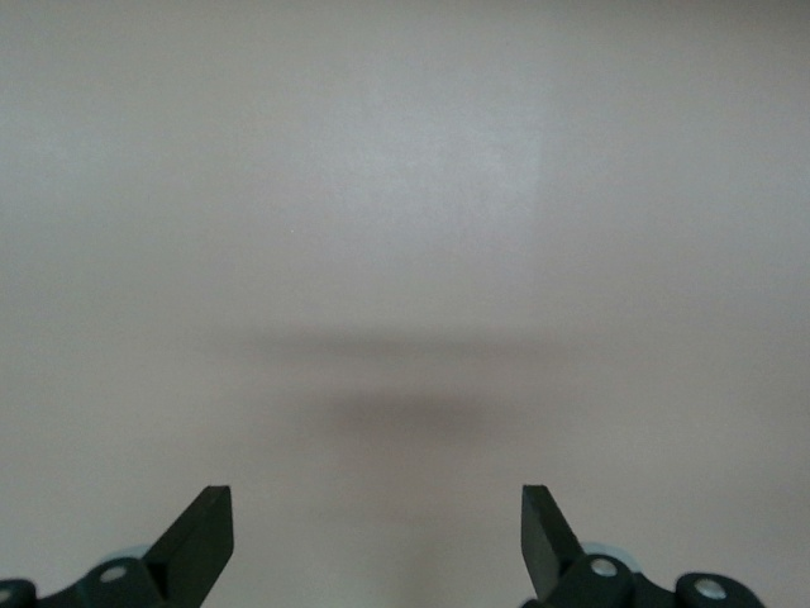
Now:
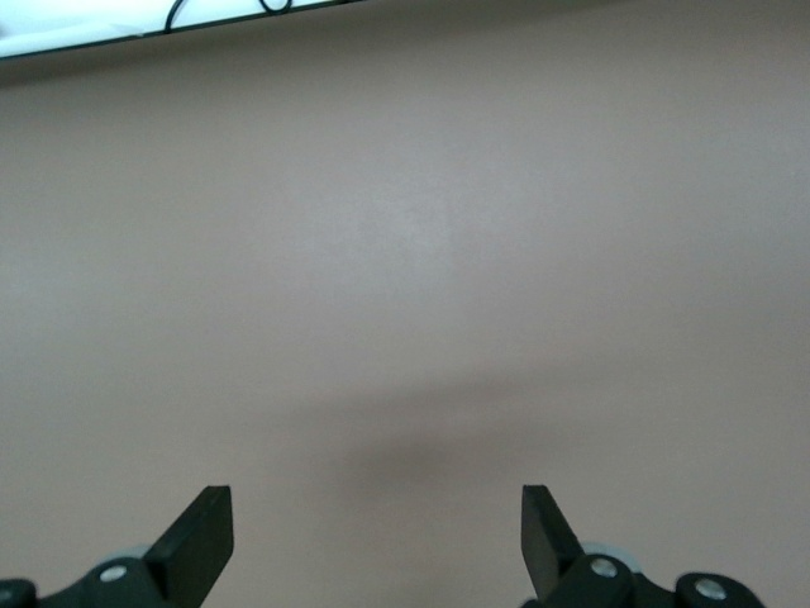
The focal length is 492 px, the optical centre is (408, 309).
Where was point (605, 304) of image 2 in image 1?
[684, 292]
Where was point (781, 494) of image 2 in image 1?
[809, 520]
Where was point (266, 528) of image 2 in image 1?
[275, 454]
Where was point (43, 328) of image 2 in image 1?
[67, 195]
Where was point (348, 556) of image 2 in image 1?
[355, 497]
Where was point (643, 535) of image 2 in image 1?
[659, 532]
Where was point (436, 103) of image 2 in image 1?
[556, 28]
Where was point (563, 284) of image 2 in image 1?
[645, 261]
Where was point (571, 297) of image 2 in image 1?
[650, 277]
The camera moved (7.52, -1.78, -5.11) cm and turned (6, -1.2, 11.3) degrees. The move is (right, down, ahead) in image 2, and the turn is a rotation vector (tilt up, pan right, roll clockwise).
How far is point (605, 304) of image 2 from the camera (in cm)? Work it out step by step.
Same point in image 1: (684, 292)
Lens distortion: small
Corrected for the turn = (684, 292) rotated by (-6, 1.2, -11.3) degrees = (693, 288)
Disparity in x = 693 - 605 = 88 px
Pixels from centre = 693 - 408 = 285 px
Depth = (focal length · move right - pixels from centre · move ahead) / disparity = (492 · 7.52 - 285 · (-5.11)) / 88 = (3699.84 - (-1456.35)) / 88 = 5156.19 / 88 = 58.6 cm
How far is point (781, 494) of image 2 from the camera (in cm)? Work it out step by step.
Same point in image 1: (809, 520)
Lens distortion: small
Corrected for the turn = (809, 520) rotated by (-6, 1.2, -11.3) degrees = (886, 497)
Disparity in x = 886 - 781 = 105 px
Pixels from centre = 886 - 408 = 478 px
Depth = (focal length · move right - pixels from centre · move ahead) / disparity = (492 · 7.52 - 478 · (-5.11)) / 105 = (3699.84 - (-2442.58)) / 105 = 6142.42 / 105 = 58.5 cm
